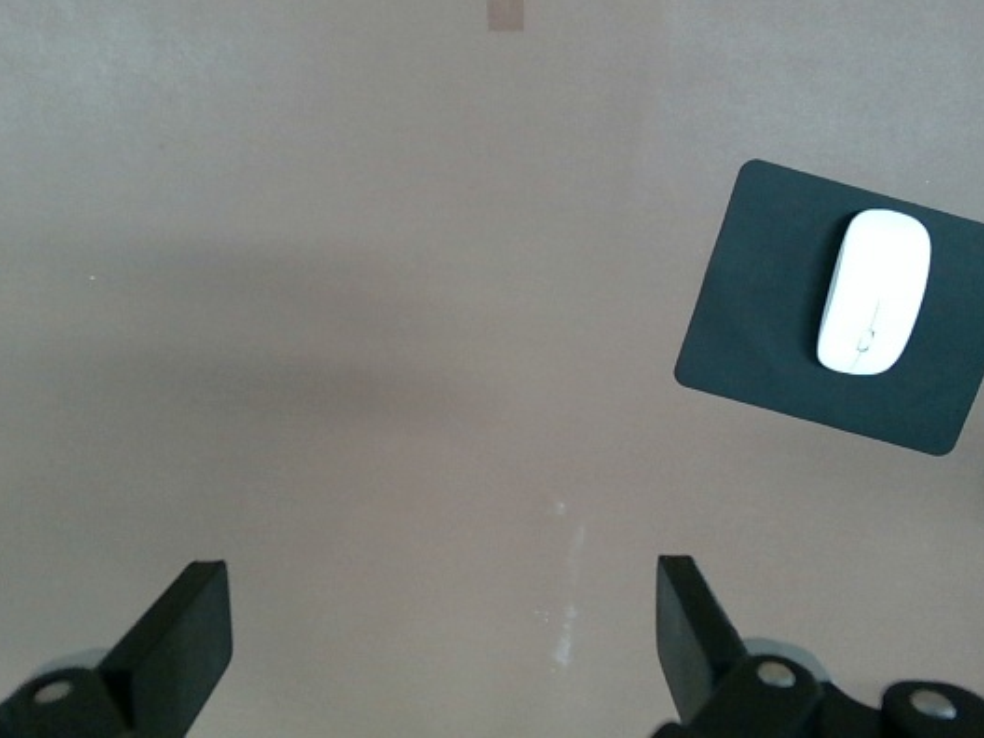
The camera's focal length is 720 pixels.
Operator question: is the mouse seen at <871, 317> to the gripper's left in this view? No.
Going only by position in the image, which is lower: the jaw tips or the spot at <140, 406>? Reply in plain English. The jaw tips are lower in the image.
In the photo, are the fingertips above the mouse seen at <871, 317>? No.
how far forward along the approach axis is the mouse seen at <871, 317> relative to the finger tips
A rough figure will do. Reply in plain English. The axial distance from the jaws to the mouse seen at <871, 317> is 31 centimetres.
